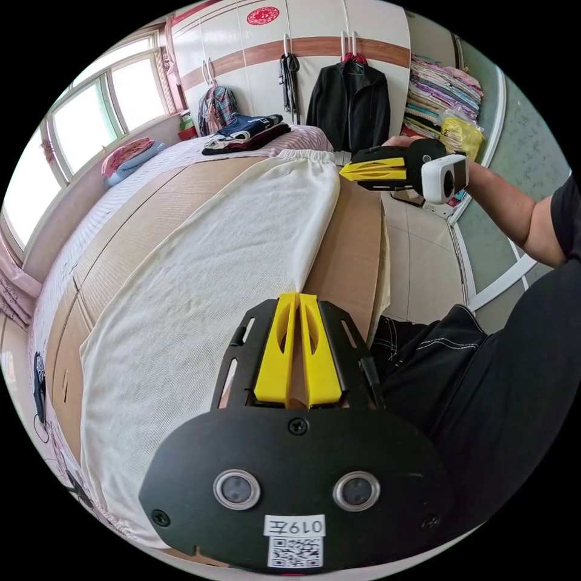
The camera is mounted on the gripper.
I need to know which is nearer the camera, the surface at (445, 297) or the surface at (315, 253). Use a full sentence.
In this photo, of the surface at (445, 297) and the surface at (315, 253), the one closer to the camera is the surface at (315, 253).
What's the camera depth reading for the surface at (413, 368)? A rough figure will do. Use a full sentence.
The surface at (413, 368) appears at a camera distance of 22 cm.
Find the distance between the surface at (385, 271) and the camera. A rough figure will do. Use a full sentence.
Along the camera's viewing axis, the surface at (385, 271) is 31 cm out.
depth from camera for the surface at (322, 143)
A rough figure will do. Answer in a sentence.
The distance between the camera and the surface at (322, 143) comes out to 101 cm.
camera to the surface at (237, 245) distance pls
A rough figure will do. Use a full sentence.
The z-distance from the camera to the surface at (237, 245) is 34 cm.
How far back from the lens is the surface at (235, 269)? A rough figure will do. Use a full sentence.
In this image, the depth of the surface at (235, 269) is roughly 31 cm.
